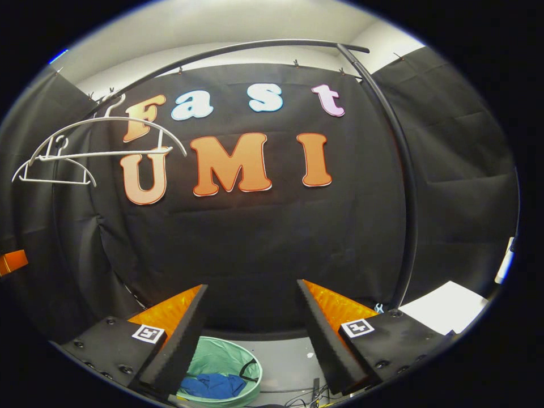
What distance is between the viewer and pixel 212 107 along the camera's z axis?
84.5 cm

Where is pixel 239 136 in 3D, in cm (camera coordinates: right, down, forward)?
(-15.5, -38.6, 85.2)

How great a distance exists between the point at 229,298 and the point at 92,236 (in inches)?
34.59

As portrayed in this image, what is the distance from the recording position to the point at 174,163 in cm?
77.4

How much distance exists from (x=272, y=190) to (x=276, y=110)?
524 millimetres

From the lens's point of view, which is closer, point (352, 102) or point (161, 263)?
point (161, 263)

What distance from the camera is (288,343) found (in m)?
1.038

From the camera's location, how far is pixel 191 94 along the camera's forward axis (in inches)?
32.56

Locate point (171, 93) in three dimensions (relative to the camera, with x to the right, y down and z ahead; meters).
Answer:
(-0.580, -0.786, 0.790)

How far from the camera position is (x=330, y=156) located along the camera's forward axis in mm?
921

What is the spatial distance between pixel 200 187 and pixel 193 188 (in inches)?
1.39

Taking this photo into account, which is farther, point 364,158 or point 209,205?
point 364,158

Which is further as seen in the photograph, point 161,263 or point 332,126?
point 332,126

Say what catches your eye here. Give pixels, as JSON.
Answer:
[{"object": "post", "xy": [407, 198]}, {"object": "hamper", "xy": [223, 357]}, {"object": "white board", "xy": [445, 305]}]

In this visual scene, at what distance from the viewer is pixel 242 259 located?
0.872m

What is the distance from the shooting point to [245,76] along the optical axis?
0.904 meters

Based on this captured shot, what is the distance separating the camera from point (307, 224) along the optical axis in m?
0.906

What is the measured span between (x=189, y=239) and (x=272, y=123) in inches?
31.61
